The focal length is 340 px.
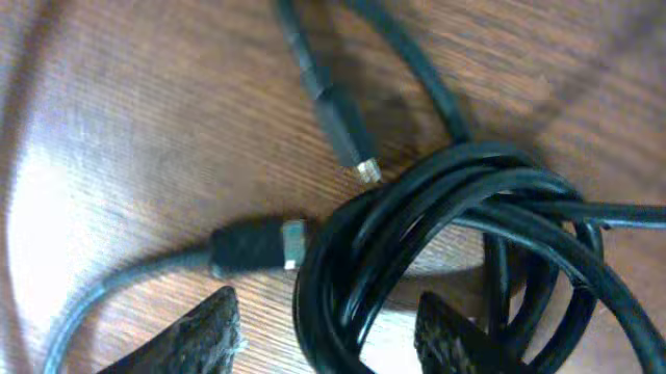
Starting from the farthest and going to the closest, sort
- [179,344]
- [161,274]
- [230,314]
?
[161,274]
[230,314]
[179,344]

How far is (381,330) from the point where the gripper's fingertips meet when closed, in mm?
28

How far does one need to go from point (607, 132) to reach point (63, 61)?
0.162m

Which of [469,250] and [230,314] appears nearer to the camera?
[230,314]

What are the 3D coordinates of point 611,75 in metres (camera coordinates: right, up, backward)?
(0.084, 0.034, -0.101)

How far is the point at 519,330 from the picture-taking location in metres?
0.101

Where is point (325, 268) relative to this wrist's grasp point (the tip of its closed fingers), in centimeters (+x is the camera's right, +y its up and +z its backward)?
(-0.1, 1.2, 0.5)

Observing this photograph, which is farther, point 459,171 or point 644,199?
point 644,199

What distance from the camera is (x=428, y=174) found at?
0.085 m

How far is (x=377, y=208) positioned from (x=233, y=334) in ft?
0.163

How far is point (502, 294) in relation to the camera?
0.104 m

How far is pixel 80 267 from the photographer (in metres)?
0.105

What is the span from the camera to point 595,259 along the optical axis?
3.30 inches

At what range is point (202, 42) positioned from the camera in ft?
0.311

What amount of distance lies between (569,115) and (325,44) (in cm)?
7.7

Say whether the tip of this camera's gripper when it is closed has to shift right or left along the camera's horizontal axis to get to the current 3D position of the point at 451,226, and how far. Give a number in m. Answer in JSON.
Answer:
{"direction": "right", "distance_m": 0.038}

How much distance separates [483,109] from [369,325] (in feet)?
0.232

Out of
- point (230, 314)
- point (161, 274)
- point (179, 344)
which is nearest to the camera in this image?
point (179, 344)

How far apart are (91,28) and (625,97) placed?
158 mm

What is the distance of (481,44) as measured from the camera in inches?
3.85

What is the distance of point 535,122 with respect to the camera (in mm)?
103

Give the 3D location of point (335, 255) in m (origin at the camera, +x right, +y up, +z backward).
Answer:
(0.001, -0.018, -0.091)

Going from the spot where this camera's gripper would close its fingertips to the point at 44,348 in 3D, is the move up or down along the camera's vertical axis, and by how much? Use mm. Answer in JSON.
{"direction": "down", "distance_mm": 19}

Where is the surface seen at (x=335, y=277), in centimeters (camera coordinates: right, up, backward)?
(0.1, -2.4, -9.1)

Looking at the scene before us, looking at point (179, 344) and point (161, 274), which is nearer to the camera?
point (179, 344)

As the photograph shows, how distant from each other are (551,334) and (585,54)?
3.60 inches

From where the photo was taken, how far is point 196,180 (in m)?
0.101
